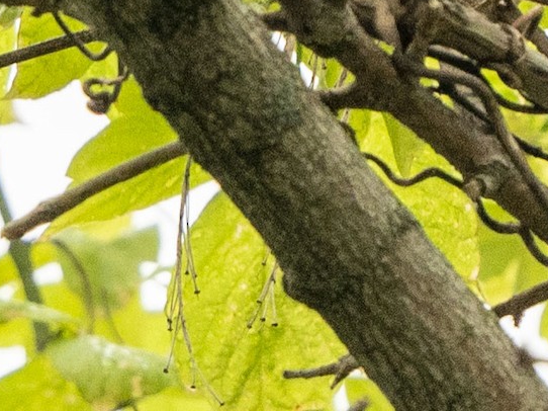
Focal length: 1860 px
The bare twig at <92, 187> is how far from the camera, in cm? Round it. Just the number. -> 45
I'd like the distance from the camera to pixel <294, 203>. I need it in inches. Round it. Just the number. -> 16
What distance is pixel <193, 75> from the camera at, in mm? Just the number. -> 392
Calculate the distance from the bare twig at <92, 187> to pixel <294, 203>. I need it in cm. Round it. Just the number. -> 7
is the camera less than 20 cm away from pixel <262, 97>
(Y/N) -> N.
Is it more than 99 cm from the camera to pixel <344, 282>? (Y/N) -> N.
